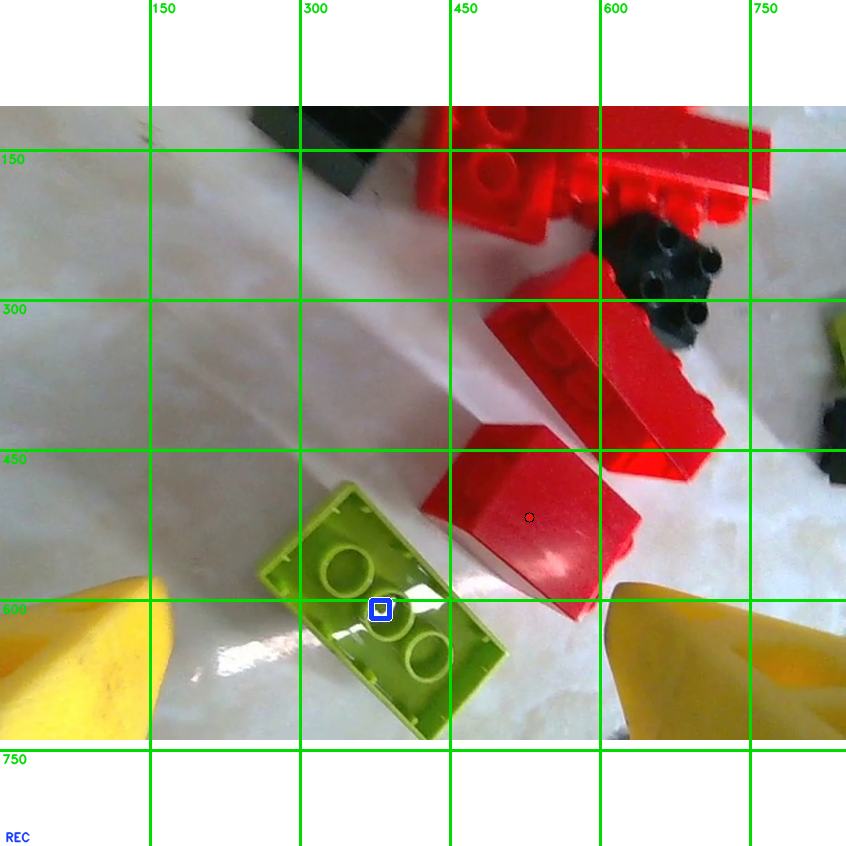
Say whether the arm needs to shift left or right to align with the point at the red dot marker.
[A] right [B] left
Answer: [A] right
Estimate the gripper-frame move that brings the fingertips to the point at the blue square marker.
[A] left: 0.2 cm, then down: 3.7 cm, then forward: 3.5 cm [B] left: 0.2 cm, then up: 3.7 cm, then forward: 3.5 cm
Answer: [A] left: 0.2 cm, then down: 3.7 cm, then forward: 3.5 cm
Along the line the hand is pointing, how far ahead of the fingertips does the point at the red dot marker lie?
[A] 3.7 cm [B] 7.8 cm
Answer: [A] 3.7 cm
